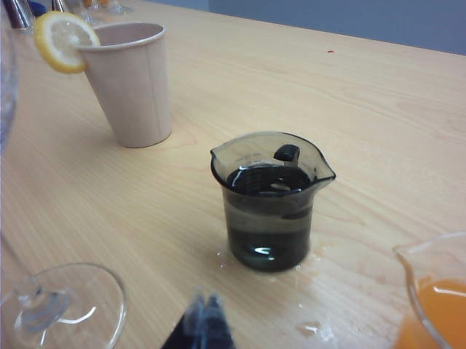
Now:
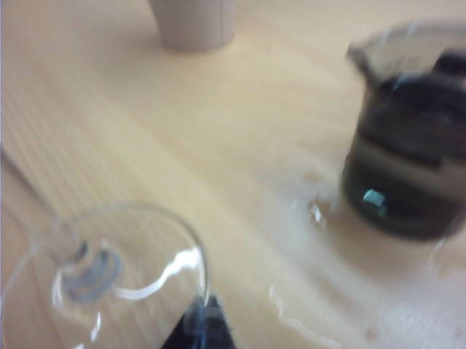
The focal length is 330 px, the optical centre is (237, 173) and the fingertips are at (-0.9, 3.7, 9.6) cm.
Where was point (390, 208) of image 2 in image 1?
[258, 255]
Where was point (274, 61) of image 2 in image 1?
[198, 151]
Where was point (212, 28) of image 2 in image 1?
[152, 130]
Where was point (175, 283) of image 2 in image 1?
[102, 314]
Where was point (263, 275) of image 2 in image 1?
[173, 313]
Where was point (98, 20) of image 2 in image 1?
[67, 124]
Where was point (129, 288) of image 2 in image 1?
[69, 319]
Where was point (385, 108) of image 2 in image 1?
[233, 193]
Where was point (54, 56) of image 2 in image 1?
[30, 153]
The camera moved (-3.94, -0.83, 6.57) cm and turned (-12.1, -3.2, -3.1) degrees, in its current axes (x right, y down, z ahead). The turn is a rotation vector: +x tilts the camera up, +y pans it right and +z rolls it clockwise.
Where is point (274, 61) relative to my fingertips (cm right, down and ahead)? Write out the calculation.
Same point in image 1: (198, 151)
Lens distortion: small
Corrected for the turn = (198, 151) rotated by (12.1, 3.2, 3.1) degrees = (219, 78)
Shift in x = 219 - 274 = -55 px
Pixels from centre = 219 - 237 = -18 px
Depth = (focal length * move right - pixels from centre * move ahead) / shift = (330 * (-3.94) - (-18) * 6.57) / (-55) = (-1300.2 - (-118.26)) / (-55) = -1181.94 / (-55) = 21.5 cm
Right of the camera = (x - centre x) * depth / focal length = (274 - 237) * 21.5 / 330 = 2.4 cm
Down from the camera = (y - centre y) * depth / focal length = (61 - 173) * 21.5 / 330 = -7.3 cm
Offset = (right, down, depth) - fingertips = (2.4, -7.3, 21.5) - (-0.9, 3.7, 9.6) = (3.3, -11.0, 11.9) cm
Between the fingers? no
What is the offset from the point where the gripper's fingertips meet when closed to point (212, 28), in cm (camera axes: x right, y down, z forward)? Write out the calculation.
Same point in image 1: (152, 130)
Lens distortion: small
Corrected for the turn = (152, 130) rotated by (12.1, 3.2, 3.1) degrees = (172, 53)
Shift in x = 172 - 212 = -40 px
Pixels from centre = 172 - 237 = -65 px
Depth = (focal length * move right - pixels from centre * move ahead) / shift = (330 * (-3.94) - (-65) * 6.57) / (-40) = (-1300.2 - (-427.05)) / (-40) = -873.15 / (-40) = 21.8 cm
Right of the camera = (x - centre x) * depth / focal length = (212 - 237) * 21.8 / 330 = -1.7 cm
Down from the camera = (y - centre y) * depth / focal length = (28 - 173) * 21.8 / 330 = -9.6 cm
Offset = (right, down, depth) - fingertips = (-1.7, -9.6, 21.8) - (-0.9, 3.7, 9.6) = (-0.8, -13.3, 12.2) cm
Between the fingers? no
